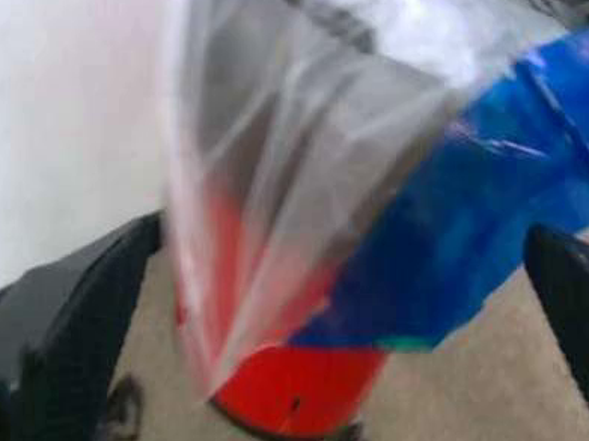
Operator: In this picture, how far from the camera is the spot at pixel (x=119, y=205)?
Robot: Close to 610 mm.
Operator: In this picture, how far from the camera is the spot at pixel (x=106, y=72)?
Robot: Close to 512 mm.
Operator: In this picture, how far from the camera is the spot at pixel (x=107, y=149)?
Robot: Close to 560 mm.
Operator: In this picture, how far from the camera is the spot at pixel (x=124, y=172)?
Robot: Close to 589 mm.
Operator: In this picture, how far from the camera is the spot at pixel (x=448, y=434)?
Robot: Close to 584 mm.
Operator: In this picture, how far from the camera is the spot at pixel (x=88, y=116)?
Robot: Close to 524 mm.
